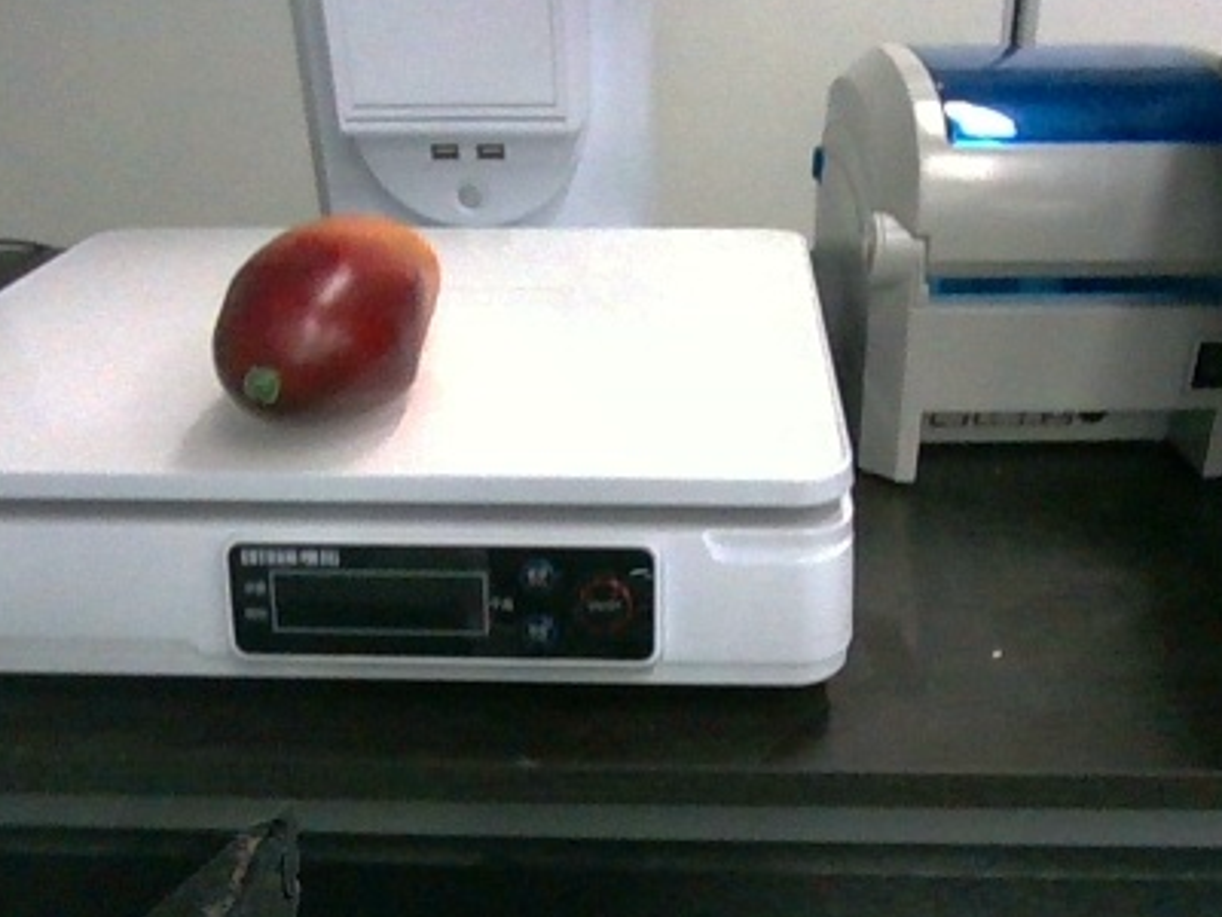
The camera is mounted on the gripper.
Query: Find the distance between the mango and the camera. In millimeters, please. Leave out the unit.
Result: 367
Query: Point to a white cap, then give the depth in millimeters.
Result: not found
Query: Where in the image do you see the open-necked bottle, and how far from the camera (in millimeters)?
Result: not found
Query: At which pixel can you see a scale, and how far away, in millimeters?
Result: (x=319, y=563), 378 mm
